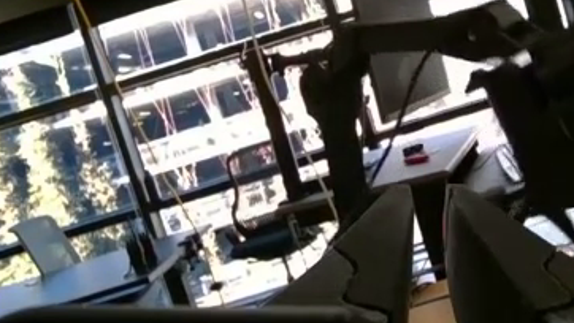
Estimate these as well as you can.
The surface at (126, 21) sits 3506 mm from the camera.
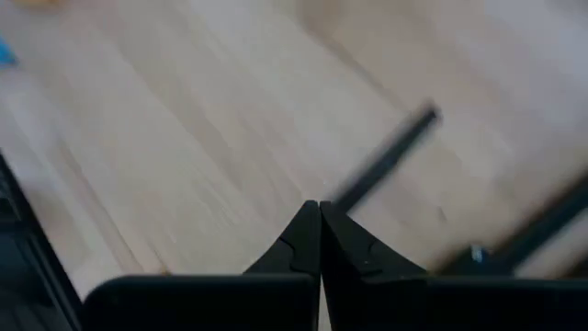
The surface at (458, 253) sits 311 mm from the camera.
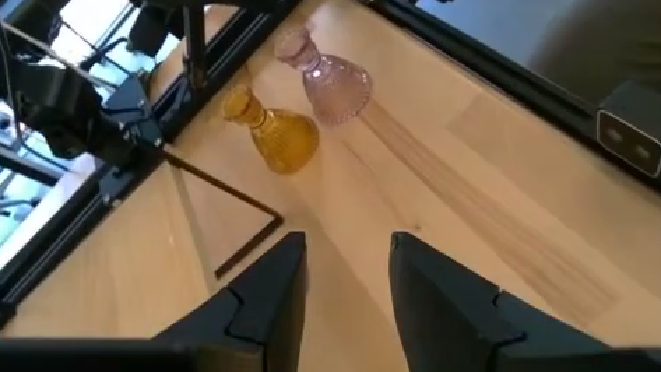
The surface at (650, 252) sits 288 mm from the camera.
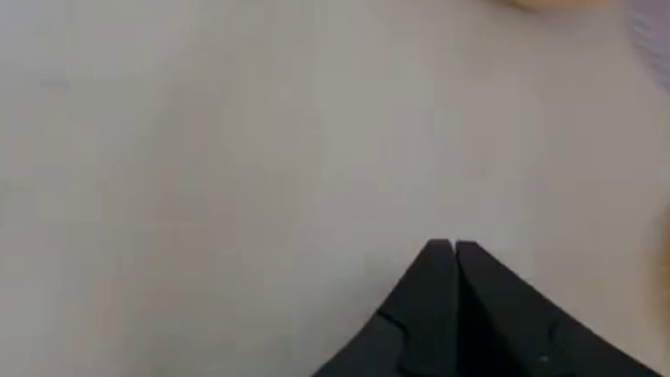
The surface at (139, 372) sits 231 mm from the camera.
